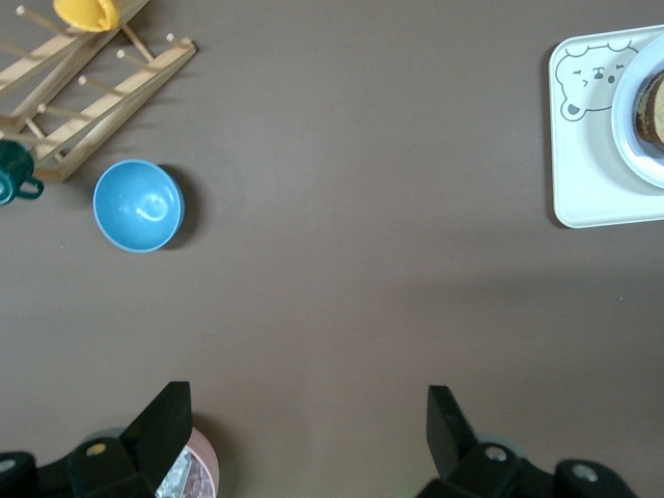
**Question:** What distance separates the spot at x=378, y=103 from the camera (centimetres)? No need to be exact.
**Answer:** 59 centimetres.

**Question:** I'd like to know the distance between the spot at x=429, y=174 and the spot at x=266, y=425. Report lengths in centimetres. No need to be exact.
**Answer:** 49 centimetres.

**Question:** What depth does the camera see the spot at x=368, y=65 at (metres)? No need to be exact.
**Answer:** 0.59 metres.

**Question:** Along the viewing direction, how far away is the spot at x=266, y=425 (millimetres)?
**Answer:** 676 millimetres.

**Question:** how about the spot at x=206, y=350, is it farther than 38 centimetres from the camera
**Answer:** Yes.

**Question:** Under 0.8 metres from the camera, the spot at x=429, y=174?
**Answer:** Yes.

